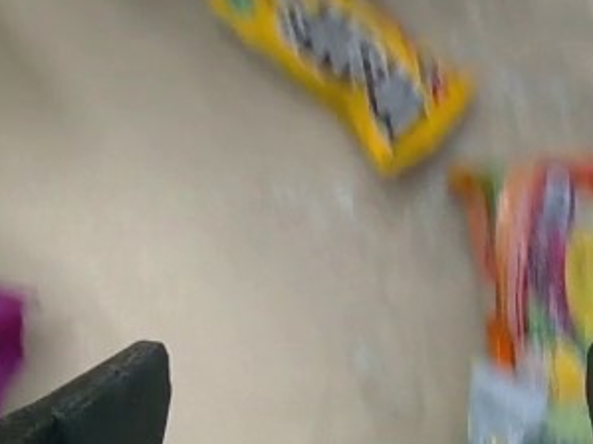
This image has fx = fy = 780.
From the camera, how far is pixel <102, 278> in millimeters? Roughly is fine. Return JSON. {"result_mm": 353}
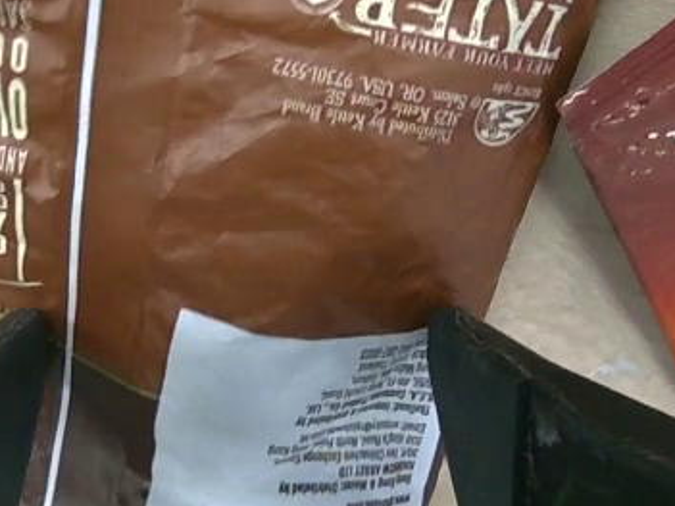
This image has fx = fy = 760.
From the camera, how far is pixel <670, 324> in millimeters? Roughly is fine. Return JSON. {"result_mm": 165}
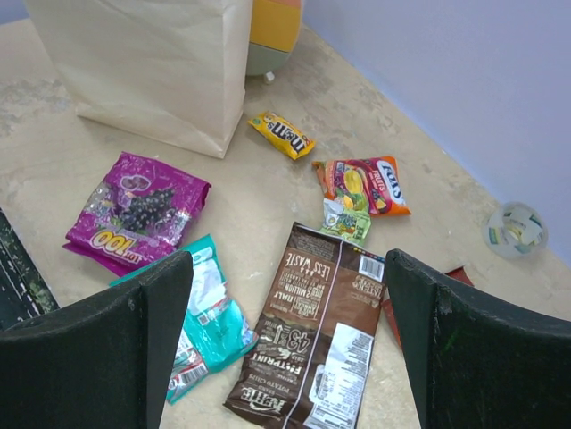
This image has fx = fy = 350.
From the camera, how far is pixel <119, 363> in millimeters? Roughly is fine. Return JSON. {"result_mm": 86}
